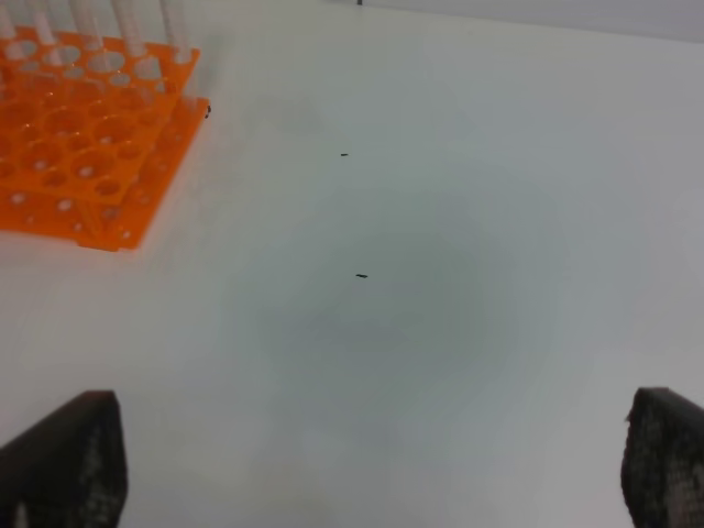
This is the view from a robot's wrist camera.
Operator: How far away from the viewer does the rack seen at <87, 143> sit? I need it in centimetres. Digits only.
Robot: 47.5
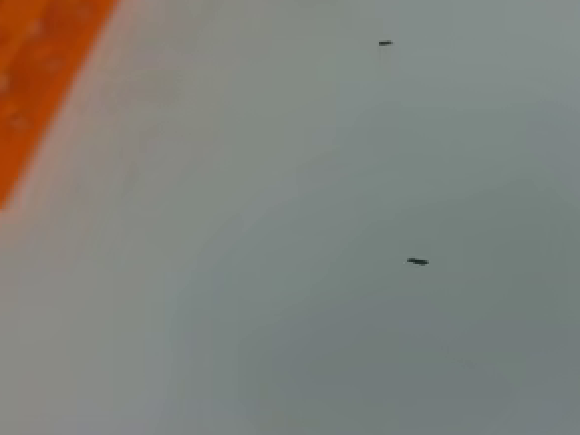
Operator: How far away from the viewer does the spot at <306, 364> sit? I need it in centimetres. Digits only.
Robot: 44.3
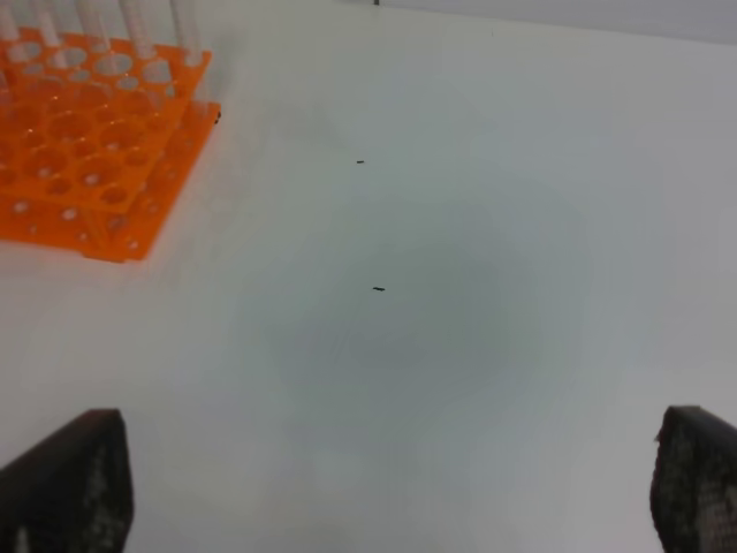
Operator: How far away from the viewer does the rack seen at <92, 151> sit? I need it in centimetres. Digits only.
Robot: 47.4
